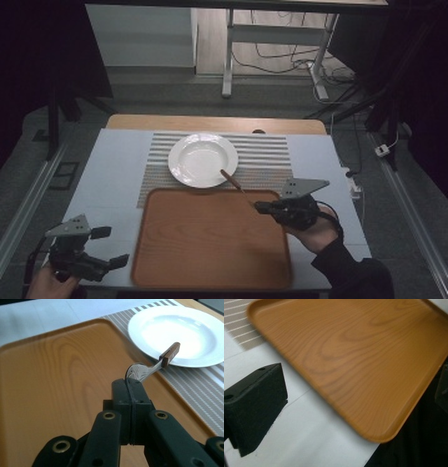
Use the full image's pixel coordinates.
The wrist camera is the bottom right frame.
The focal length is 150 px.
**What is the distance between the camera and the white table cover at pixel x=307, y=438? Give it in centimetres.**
16.6 cm.

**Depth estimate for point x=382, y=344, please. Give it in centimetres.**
25.7 cm.

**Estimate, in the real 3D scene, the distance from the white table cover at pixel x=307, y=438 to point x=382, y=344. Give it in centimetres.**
19.2 cm.

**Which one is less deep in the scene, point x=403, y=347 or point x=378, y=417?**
Point x=378, y=417.

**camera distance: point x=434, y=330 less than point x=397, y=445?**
No.

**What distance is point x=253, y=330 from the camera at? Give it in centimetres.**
21.9 cm.

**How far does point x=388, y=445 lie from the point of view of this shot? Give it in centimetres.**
19.5 cm.

